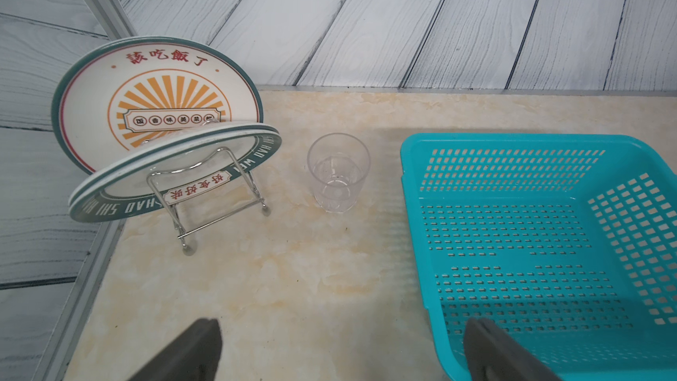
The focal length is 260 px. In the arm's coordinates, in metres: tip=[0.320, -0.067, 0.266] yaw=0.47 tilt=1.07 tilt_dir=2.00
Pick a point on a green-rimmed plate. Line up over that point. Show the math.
Green-rimmed plate: at (145, 88)
Going straight down, the gripper lands at: (320, 354)
Error right in the image ≈ -0.188 m
Error up in the image ≈ 0.209 m
Image right, in the arm's axes = (cos(yaw), sin(yaw)) = (cos(0.47), sin(0.47)) = (0.892, 0.453)
Image up, in the arm's axes = (-sin(yaw), cos(yaw)) = (-0.453, 0.892)
Move = error right × image right + error up × image up = -0.188 × (0.892, 0.453) + 0.209 × (-0.453, 0.892) = (-0.262, 0.101) m
Goal = tip + move = (0.320, -0.067) + (-0.262, 0.101) = (0.058, 0.034) m
Distance to move = √((-0.262)² + 0.101²) = 0.281 m
Lined up to begin with (within 0.02 m)? 0.281 ≥ 0.02, so no
